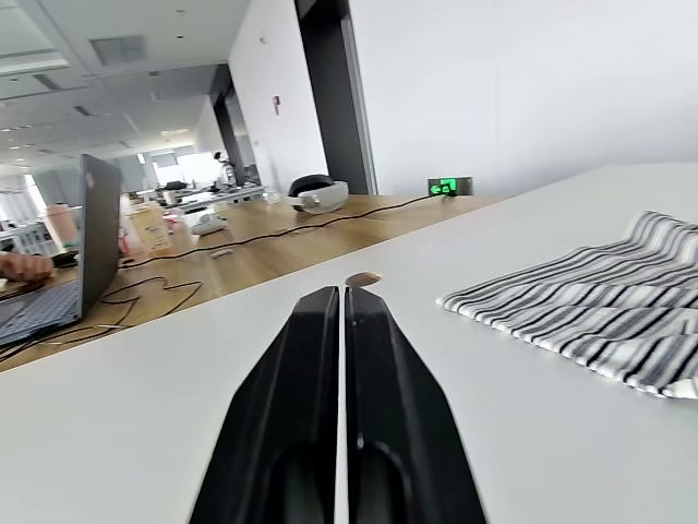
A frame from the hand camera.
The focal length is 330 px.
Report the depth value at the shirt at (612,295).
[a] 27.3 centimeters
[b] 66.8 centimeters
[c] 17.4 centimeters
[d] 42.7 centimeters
[a] 27.3 centimeters
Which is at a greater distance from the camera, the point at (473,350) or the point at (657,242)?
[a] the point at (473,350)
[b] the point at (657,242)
[b] the point at (657,242)
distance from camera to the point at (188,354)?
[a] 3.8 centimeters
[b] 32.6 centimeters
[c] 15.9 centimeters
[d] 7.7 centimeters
[b] 32.6 centimeters
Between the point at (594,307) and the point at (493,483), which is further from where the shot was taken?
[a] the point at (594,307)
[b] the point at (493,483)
[a] the point at (594,307)
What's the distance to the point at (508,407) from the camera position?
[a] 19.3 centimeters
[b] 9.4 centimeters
[a] 19.3 centimeters
